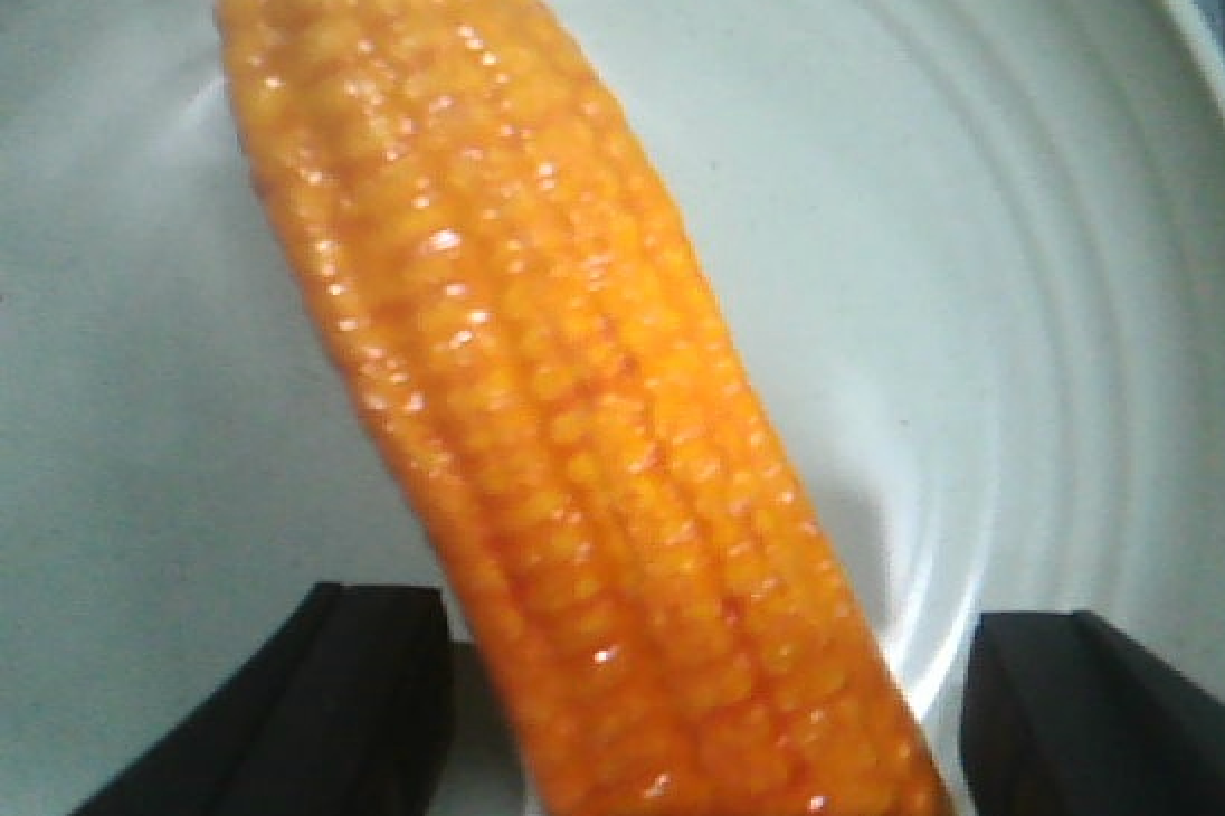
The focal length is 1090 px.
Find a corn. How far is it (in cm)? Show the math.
Position in the image: (515, 307)
Edge pixels: (430, 535), (750, 387)
Apparent size = √((750 − 430)² + (535 − 387)²) = 353 px
True size ≈ 3.4 cm
Distance = focal length × true size / apparent size = 1090 × 3.4 / 353 = 10.5 cm
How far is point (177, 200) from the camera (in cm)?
12.9
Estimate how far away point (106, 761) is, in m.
0.130
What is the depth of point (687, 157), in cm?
14.1
